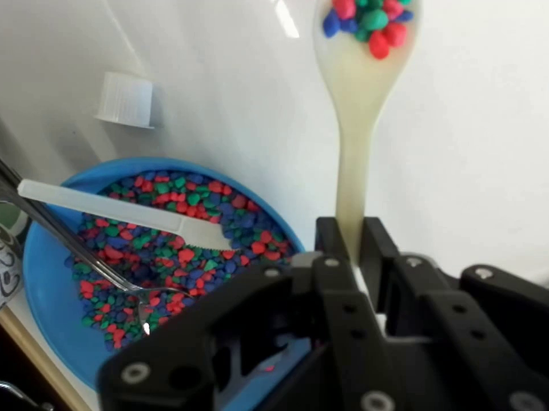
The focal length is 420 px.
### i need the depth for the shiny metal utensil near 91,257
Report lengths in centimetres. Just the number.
23.6

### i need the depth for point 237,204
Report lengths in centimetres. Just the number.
23.0

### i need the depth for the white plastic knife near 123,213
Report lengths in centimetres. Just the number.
22.4

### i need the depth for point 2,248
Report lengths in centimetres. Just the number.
24.2

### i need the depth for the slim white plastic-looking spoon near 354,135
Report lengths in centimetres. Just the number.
14.7

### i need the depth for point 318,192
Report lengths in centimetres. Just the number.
27.0

